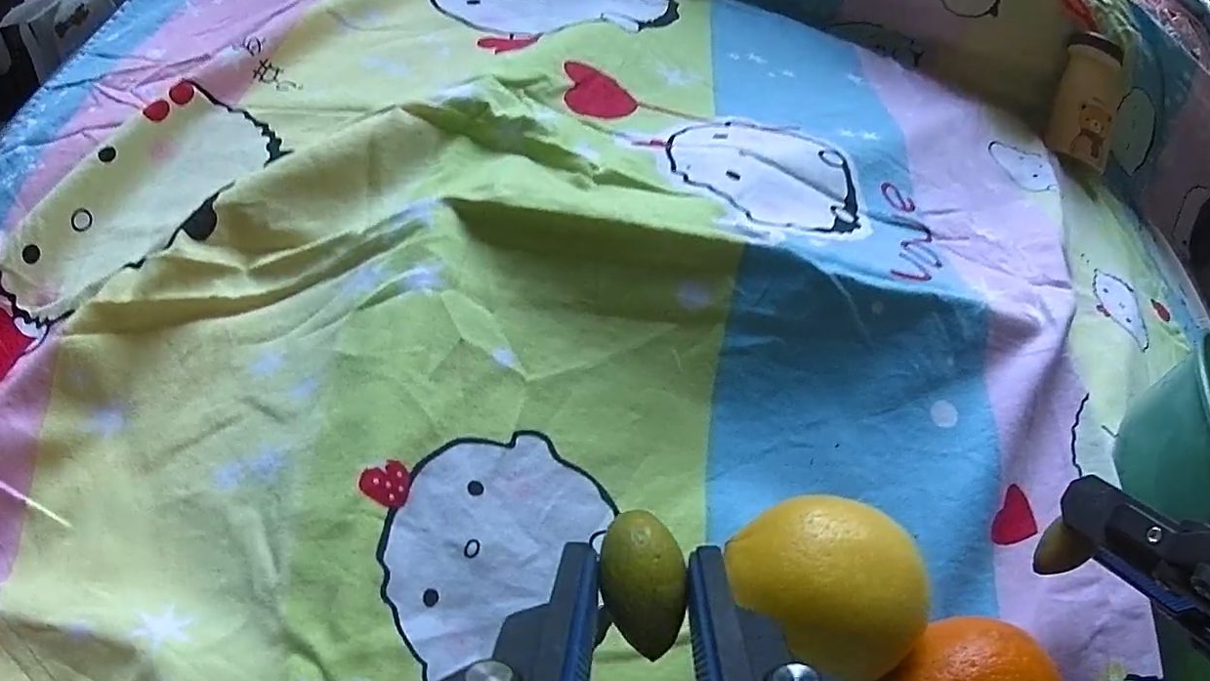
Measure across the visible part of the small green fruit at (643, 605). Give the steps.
True size ≈ 3.0 cm
Opposite edges: (640, 510), (645, 657)
Apparent size = sqrt((645 - 640)^2 + (657 - 510)^2) = 147 px
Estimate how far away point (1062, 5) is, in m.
0.375
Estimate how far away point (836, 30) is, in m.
0.426
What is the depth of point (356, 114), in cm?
22.1
